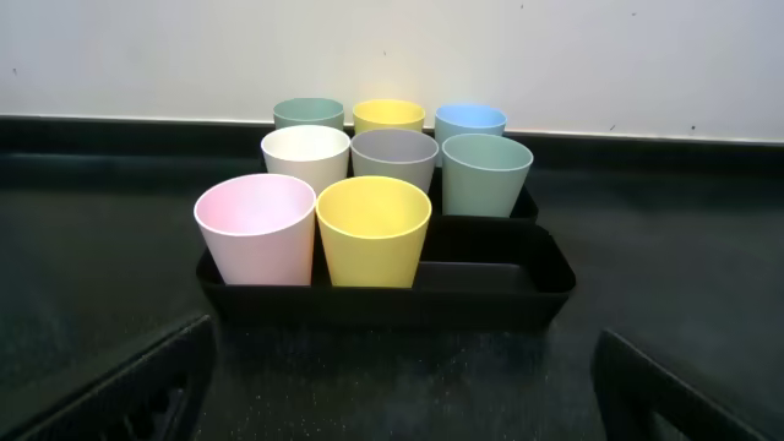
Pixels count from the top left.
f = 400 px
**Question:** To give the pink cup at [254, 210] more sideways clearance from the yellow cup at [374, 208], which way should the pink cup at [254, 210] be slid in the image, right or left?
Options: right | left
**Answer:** left

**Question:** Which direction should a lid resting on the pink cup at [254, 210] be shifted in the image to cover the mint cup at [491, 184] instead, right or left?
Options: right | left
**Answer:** right

